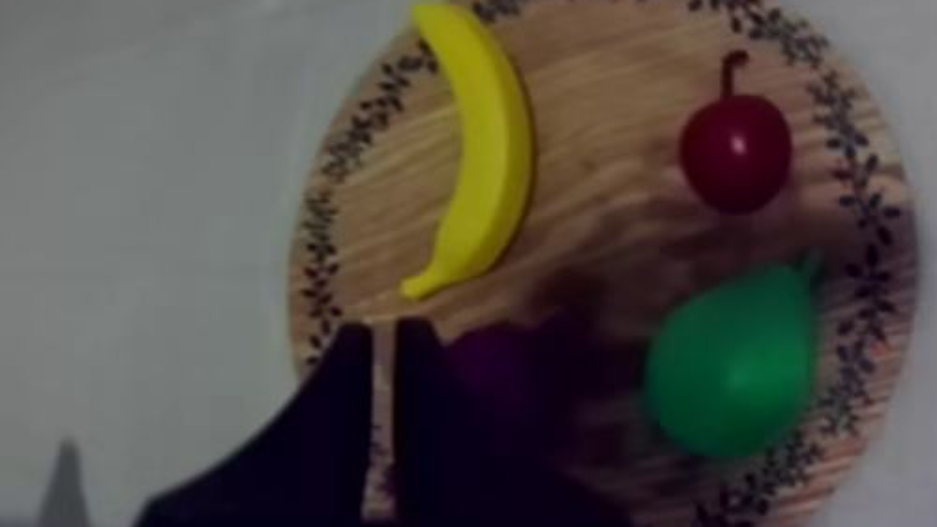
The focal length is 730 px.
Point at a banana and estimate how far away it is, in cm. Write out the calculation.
Position in the image: (497, 149)
Endpoints: (464, 278), (474, 14)
Apparent size = √((474 − 464)² + (278 − 14)²) = 264 px
Actual size ≈ 12.7 cm
Distance from the camera = focal length × actual size ÷ apparent size = 730 × 12.7 ÷ 264 = 35.1 cm
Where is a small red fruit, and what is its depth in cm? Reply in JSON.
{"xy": [737, 135], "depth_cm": 26.1}
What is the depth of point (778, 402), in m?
0.23
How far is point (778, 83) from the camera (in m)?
0.29
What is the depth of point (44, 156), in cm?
57.2
